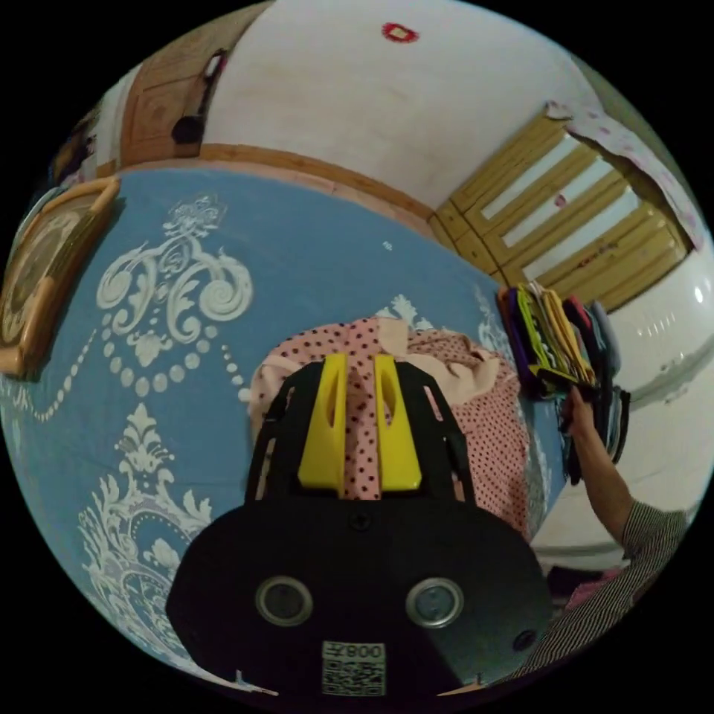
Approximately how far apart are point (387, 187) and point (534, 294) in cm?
217.9

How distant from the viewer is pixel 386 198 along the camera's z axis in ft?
6.58

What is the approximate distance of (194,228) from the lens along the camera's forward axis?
0.25 m

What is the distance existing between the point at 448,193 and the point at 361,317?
283.3 cm

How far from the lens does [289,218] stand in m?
0.35

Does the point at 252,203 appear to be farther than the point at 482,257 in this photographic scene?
No

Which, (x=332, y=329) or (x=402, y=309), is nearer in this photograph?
(x=332, y=329)

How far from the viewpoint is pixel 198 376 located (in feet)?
0.69

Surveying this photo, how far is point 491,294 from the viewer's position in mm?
759

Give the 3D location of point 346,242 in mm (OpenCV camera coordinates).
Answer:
(-32, -258, 407)

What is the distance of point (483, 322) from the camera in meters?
0.61

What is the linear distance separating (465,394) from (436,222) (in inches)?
107.44

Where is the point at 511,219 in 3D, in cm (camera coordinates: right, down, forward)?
(150.1, -143.5, 145.4)

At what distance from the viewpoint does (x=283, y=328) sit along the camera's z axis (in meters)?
0.28

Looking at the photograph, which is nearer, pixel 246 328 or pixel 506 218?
pixel 246 328

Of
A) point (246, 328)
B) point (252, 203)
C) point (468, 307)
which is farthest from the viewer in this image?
point (468, 307)

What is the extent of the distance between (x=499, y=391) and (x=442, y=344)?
0.24 metres

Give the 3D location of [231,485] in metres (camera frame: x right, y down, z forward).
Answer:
(-0.151, 0.142, 0.188)

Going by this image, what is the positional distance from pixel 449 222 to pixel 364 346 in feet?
8.77

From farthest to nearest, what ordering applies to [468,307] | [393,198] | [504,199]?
[393,198] > [504,199] > [468,307]

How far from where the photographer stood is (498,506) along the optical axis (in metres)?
0.36

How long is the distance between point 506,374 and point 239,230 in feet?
2.48

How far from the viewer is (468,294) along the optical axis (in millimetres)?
617
